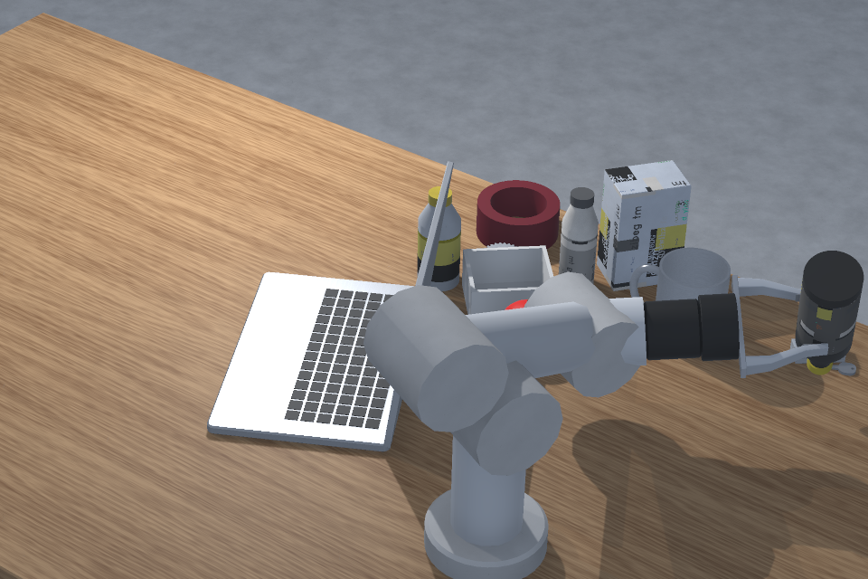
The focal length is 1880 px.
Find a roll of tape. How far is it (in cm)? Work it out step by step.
Location: (518, 204)
Endpoints: (476, 212), (559, 215)
Span in pixels = sqrt((559 - 476)^2 + (215 - 212)^2) = 83 px
Actual span ≈ 10.9 cm
Distance = focal length * actual span / span in pixels = 1880 * 10.9 / 83 = 246.9 cm
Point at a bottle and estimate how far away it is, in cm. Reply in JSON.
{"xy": [447, 242], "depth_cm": 237.2}
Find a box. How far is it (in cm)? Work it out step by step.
Location: (641, 220)
Endpoints: (601, 222), (685, 229)
Span in pixels = sqrt((685 - 601)^2 + (229 - 222)^2) = 84 px
Actual span ≈ 10.8 cm
Distance = focal length * actual span / span in pixels = 1880 * 10.8 / 84 = 241.7 cm
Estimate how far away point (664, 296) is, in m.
2.285
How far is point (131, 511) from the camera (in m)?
2.067
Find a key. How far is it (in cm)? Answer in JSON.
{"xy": [845, 368], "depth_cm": 229.3}
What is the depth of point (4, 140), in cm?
269.8
